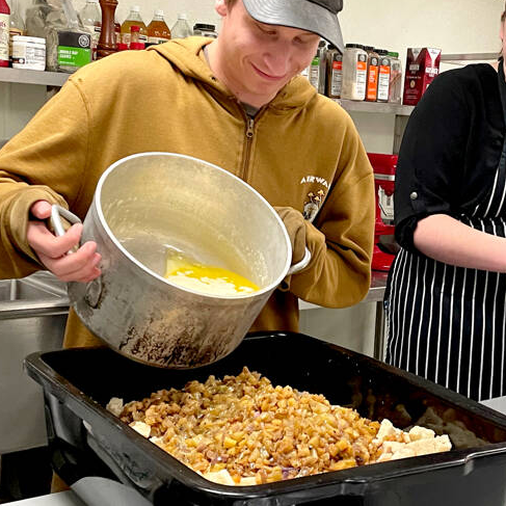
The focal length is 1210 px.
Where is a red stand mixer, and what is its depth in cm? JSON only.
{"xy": [383, 210], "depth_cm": 348.5}
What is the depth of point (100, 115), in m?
1.714
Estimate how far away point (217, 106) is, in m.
1.801
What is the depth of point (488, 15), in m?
4.378
